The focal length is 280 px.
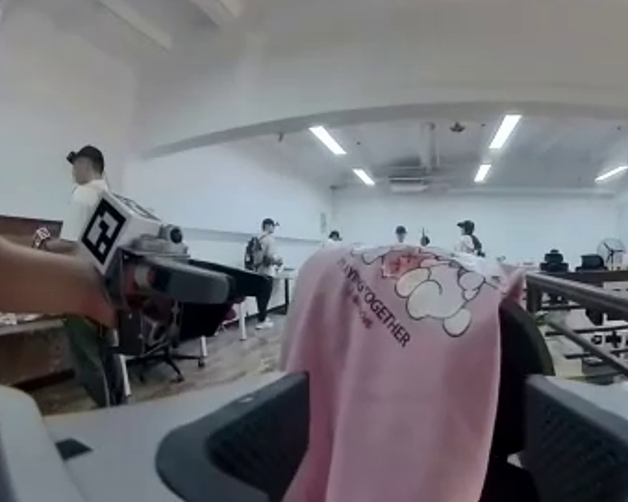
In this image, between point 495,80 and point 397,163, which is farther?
point 397,163

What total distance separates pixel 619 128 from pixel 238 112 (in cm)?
473.4

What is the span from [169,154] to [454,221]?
419.1 cm

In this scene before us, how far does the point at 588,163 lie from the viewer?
297.7cm

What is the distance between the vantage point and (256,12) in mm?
2169

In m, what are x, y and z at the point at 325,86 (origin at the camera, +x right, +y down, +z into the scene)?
(0.020, -1.224, 1.959)

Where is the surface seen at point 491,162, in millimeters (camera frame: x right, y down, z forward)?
(2741, -1462, 3702)

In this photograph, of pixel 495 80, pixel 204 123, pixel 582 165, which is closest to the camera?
pixel 495 80

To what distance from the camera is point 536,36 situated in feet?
4.141

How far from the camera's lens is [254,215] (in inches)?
171.43

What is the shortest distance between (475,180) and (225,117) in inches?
149.49

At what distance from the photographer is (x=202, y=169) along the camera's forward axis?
355.3 centimetres

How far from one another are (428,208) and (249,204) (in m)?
2.911

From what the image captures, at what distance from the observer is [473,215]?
4.175m

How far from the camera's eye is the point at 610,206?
9.833 ft

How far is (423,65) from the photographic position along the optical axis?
165.0 centimetres

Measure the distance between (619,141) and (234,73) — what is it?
5.145 m

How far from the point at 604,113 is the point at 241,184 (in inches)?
167.10

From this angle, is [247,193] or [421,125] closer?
[421,125]

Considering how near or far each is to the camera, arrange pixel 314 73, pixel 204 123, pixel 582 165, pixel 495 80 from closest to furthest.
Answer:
pixel 495 80, pixel 314 73, pixel 204 123, pixel 582 165

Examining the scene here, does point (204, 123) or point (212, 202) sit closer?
point (204, 123)

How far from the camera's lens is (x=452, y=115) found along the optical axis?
1.768 metres

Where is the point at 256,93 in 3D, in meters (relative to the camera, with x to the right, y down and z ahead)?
(-0.528, -1.257, 2.204)
